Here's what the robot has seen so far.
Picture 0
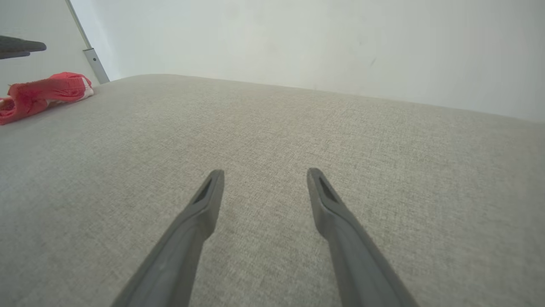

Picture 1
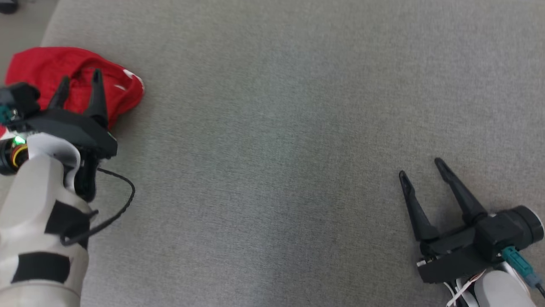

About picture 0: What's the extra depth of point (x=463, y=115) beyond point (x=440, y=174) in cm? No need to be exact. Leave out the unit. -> 7
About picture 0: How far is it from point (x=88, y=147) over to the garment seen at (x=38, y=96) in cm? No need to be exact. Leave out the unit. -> 21
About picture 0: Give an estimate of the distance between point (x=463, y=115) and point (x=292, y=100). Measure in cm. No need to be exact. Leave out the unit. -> 18
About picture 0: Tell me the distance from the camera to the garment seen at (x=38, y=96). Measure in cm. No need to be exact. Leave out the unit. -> 29
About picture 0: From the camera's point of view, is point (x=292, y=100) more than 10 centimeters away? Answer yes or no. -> yes
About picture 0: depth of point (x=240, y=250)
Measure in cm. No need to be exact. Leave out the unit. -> 11
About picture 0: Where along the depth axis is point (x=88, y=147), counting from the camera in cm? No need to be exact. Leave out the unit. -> 19
